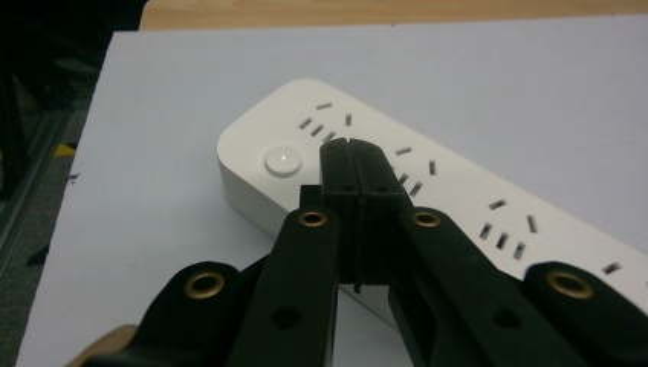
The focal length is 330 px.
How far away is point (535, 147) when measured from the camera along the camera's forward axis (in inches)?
7.36

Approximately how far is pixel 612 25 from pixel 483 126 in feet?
0.64

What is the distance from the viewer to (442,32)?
0.831 ft

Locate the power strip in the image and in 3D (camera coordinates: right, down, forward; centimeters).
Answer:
(459, 190), at (5.3, 0.3, 12.8)

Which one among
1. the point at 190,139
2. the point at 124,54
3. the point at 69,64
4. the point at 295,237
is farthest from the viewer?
the point at 69,64

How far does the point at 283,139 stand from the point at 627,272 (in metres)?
0.13

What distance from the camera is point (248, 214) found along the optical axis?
5.72 inches

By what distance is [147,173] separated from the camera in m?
0.16

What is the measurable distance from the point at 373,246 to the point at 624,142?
20.2 centimetres

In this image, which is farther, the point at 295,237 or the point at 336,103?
the point at 336,103

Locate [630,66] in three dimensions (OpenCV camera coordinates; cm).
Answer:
(22.6, -8.5, 24.2)

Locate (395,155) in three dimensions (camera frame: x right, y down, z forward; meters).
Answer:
(0.030, -0.011, 0.136)

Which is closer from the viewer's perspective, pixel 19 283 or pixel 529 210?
pixel 529 210

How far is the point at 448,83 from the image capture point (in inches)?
8.52

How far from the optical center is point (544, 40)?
10.03 inches

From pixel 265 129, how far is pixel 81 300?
97 mm

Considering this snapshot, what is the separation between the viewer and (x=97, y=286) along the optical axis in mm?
128

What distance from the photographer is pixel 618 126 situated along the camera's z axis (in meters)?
0.20
